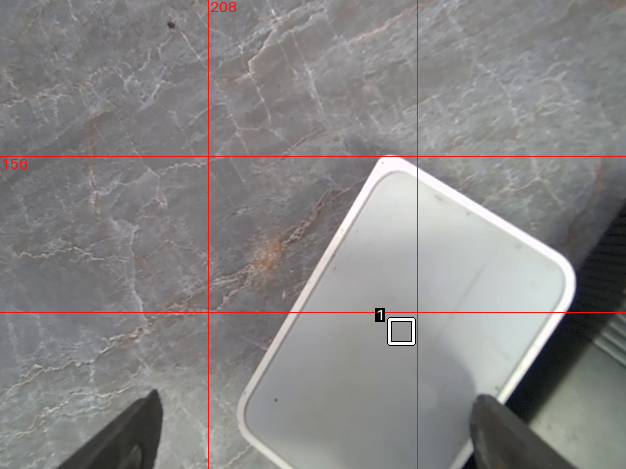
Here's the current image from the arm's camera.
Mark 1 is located four centimetres from the end effector's fingertips.
